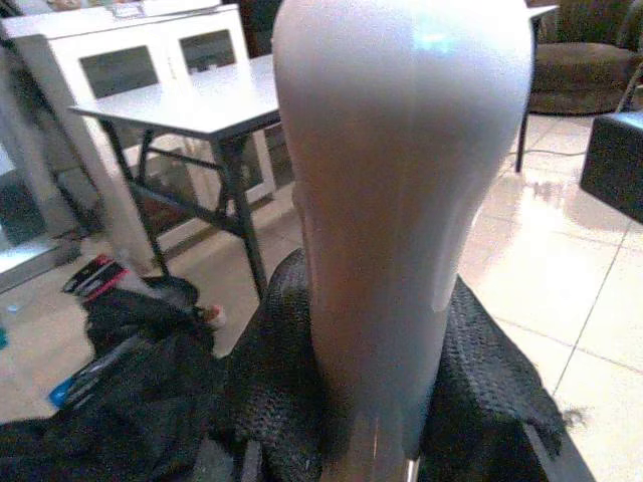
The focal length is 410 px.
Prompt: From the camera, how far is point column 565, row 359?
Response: Roughly 93.8 centimeters

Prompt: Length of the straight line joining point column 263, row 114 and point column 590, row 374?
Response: Roughly 88.0 centimeters

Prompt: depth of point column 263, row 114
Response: Roughly 70.5 centimeters

